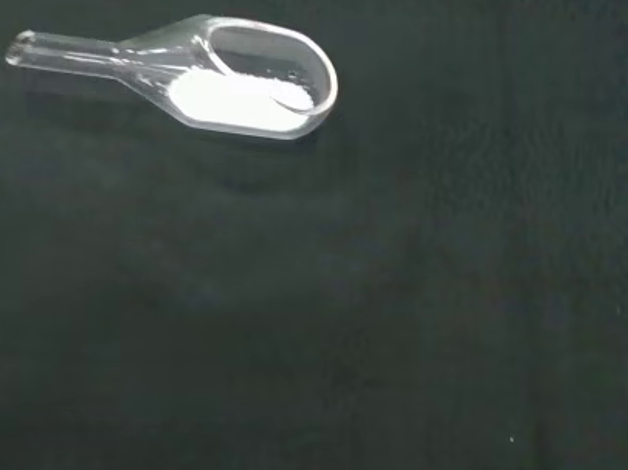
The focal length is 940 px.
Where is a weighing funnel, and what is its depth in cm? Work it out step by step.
Pixel: (222, 75)
Opposite edges: (11, 44), (337, 90)
Size in pixels = √((337 - 11)² + (90 - 44)²) = 329 px
Physical size ≈ 11.2 cm
Depth = focal length × physical size / size in pixels = 940 × 11.2 / 329 = 32.0 cm
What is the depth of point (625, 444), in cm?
27.5
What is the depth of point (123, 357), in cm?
27.5
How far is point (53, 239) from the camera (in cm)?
29.4
